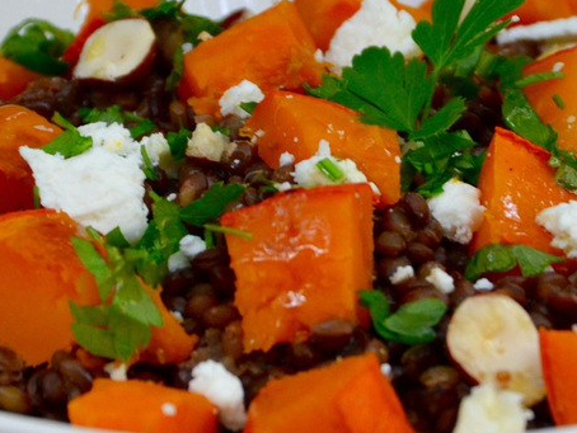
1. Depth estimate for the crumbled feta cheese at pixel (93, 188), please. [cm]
about 30.4 centimeters
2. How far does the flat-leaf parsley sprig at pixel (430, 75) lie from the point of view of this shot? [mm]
about 340 millimeters
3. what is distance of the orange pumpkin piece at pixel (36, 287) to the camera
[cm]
about 28.8 centimeters
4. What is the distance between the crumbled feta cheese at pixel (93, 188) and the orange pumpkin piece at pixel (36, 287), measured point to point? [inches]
about 0.9 inches
